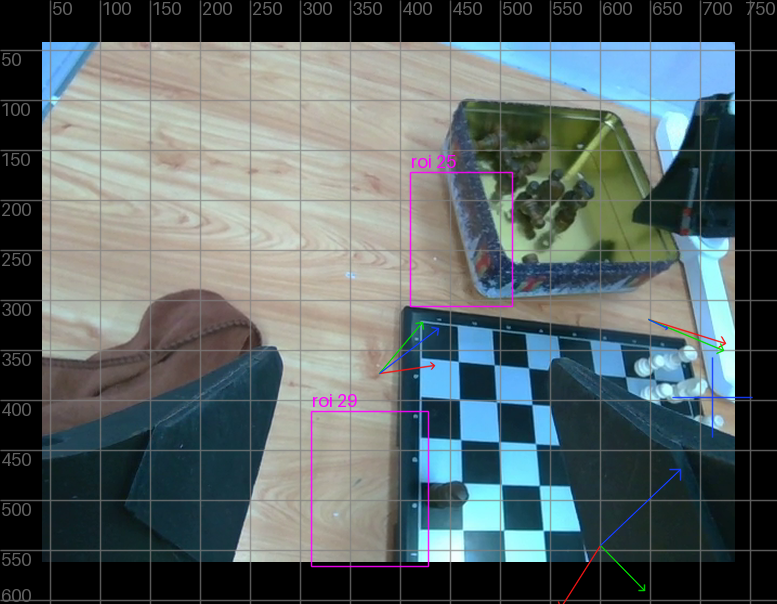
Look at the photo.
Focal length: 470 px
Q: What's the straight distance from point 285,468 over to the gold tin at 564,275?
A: About 263 millimeters, straight-line.
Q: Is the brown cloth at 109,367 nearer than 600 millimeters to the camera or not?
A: Yes.
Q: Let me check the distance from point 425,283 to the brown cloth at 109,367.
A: Somewhere around 251 millimeters.
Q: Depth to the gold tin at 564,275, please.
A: 376 millimeters, roughly.
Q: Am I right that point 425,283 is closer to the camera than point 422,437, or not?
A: No.
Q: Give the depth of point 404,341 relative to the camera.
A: About 381 millimeters.
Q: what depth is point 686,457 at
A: Approximately 71 millimeters.
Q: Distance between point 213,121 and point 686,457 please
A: Roughly 479 millimeters.
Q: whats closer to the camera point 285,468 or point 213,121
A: Point 285,468 is in front.
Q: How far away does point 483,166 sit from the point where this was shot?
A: Approximately 443 millimeters.
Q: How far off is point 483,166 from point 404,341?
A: Looks like 190 millimeters.
